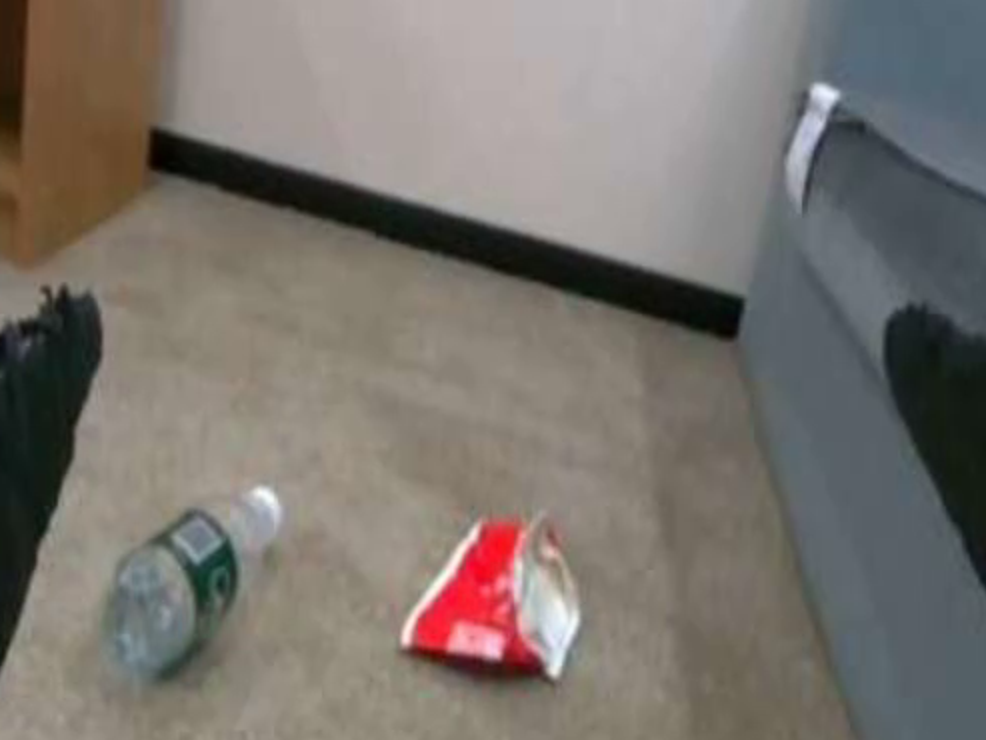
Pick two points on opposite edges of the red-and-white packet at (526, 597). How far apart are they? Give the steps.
Real size ≈ 11.4 cm
Endpoints: (433, 583), (579, 606)
Size in pixels = √((579 − 433)² + (606 − 583)²) = 148 px
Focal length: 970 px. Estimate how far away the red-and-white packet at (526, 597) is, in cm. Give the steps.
Distance from the camera = focal length × real size ÷ size in pixels = 970 × 11.4 ÷ 148 = 74.7 cm
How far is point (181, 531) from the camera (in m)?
0.596
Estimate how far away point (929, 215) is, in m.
0.659
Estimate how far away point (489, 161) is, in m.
1.334
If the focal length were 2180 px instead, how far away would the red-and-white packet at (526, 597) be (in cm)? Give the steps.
Distance from the camera = focal length × real size ÷ size in pixels = 2180 × 11.4 ÷ 148 = 167.9 cm
